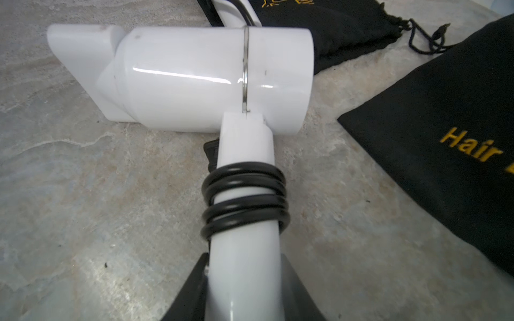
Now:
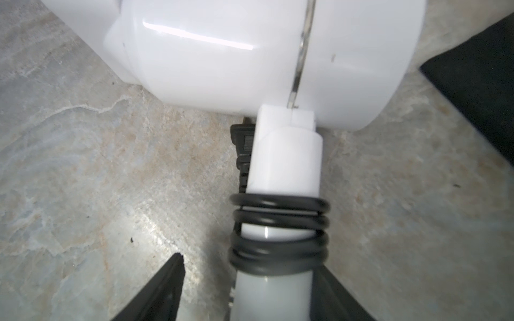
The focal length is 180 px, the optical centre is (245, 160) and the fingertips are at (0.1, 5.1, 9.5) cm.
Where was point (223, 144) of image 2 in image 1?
[197, 174]
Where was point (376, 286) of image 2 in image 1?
[321, 284]
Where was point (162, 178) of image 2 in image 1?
[140, 204]
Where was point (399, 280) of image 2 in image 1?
[336, 277]
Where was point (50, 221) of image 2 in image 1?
[15, 254]
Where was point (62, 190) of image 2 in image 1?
[33, 220]
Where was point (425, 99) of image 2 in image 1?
[343, 140]
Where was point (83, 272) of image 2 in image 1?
[48, 304]
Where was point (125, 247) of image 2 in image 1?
[98, 273]
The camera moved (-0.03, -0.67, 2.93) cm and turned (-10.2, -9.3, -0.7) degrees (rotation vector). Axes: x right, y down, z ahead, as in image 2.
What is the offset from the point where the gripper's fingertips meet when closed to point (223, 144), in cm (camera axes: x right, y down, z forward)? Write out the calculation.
In image 1: (197, 174)
Lens distortion: small
With the camera's turn undone = (197, 174) rotated by (10.2, 9.3, 0.7) degrees = (227, 141)
Shift in x = 227 − 223 = 4 px, too small to triangulate
Estimated depth ≈ 12.4 cm
Right of the camera = (x − centre x) × depth / focal length = (223 − 245) × 12.4 / 180 = -1.5 cm
Down from the camera = (y − centre y) × depth / focal length = (144 − 160) × 12.4 / 180 = -1.1 cm
From the fingertips = (right, down, depth) − fingertips = (-1.5, -1.1, 12.4) − (0.1, 5.1, 9.5) = (-1.6, -6.2, 2.9) cm
Between the fingers? no
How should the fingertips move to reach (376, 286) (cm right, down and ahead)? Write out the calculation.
In image 1: (321, 284)
Lens distortion: small
With the camera's turn undone = (321, 284) rotated by (10.2, 9.3, 0.7) degrees = (347, 250)
Shift in y = 250 − 286 = -36 px
Pixels from centre = 250 − 160 = 90 px
Depth = (focal length × move down − pixels from centre × move ahead) / shift = (180 × (-0.67) − 90 × 2.93) / (-36) = (-120.6 − 263.7) / (-36) = -384.3 / (-36) = 10.7 cm
Right of the camera ≈ 7.8 cm
Down from the camera ≈ 7.0 cm
From the fingertips = (right, down, depth) − fingertips = (7.8, 7.0, 10.7) − (0.1, 5.1, 9.5) = (7.7, 1.9, 1.2) cm
Between the fingers? no
